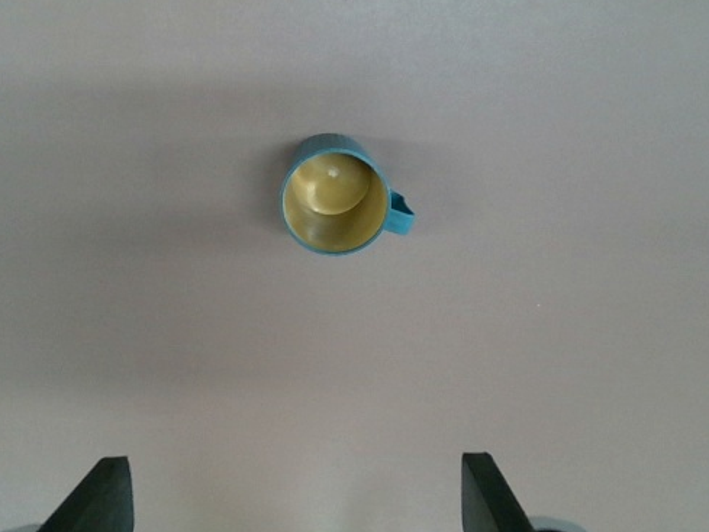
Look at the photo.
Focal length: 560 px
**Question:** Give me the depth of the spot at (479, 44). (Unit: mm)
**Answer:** About 471 millimetres

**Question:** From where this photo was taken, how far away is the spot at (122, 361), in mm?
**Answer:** About 561 millimetres

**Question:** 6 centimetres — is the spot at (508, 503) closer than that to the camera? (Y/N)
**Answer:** N

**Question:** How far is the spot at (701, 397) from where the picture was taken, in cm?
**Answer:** About 61.6 centimetres

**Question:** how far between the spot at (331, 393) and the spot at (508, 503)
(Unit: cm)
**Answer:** About 47.7 centimetres

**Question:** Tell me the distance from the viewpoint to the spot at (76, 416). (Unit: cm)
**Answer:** About 58.2 centimetres

